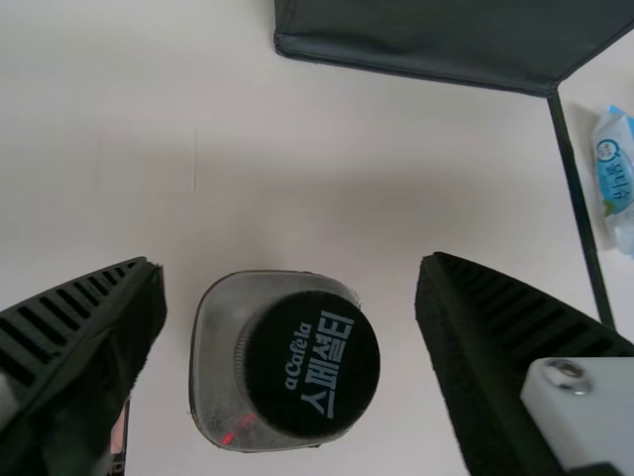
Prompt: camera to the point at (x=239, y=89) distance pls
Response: About 12.0 inches.

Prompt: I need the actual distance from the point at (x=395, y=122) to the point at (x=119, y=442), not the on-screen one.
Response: About 12.3 inches.

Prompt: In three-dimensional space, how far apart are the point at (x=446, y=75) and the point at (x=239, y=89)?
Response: About 7.9 inches.

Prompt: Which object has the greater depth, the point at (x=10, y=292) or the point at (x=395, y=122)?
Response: The point at (x=395, y=122).

